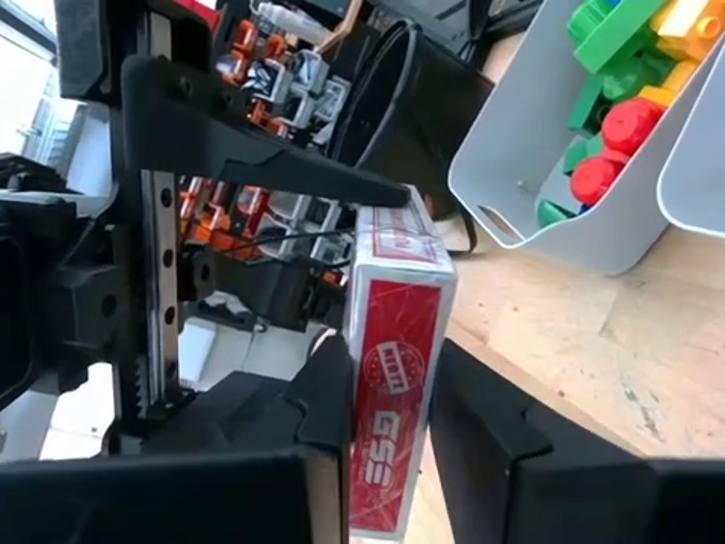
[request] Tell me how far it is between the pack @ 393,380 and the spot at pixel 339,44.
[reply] 87.4in.
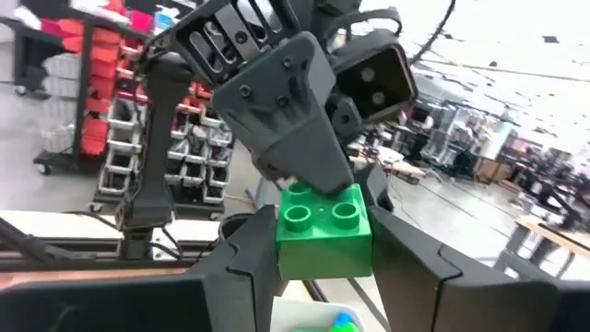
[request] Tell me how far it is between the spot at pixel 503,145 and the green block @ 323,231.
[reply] 274.1in.
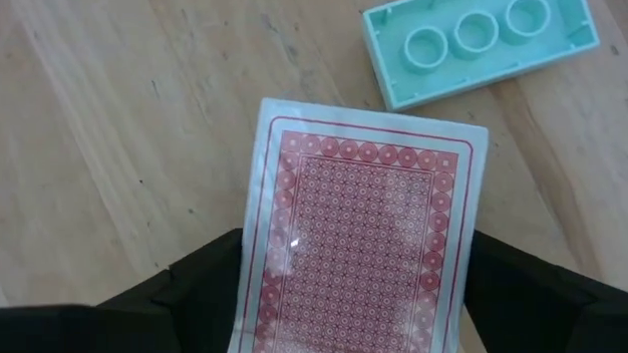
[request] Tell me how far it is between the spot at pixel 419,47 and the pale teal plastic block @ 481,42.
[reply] 0.7in.
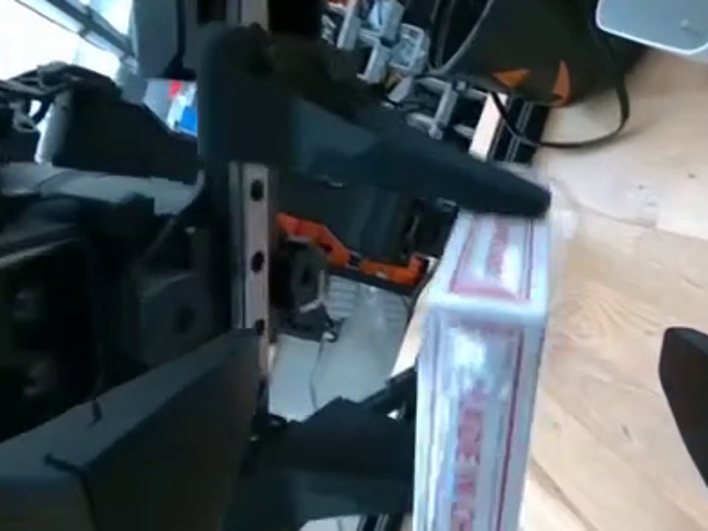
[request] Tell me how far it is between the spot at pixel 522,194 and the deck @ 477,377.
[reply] 2.0in.
